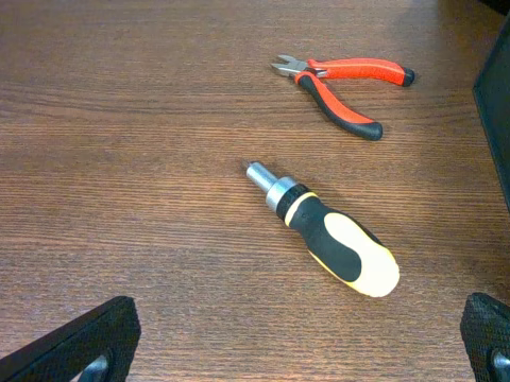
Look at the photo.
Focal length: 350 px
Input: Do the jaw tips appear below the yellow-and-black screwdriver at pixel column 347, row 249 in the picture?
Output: Yes.
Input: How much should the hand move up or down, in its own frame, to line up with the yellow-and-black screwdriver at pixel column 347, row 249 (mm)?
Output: Down 30 mm.
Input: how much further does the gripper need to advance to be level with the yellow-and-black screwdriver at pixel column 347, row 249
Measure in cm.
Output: Approx. 7.2 cm.
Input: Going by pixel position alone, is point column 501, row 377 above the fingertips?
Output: No.
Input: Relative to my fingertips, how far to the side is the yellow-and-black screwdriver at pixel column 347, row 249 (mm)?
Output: Right 23 mm.
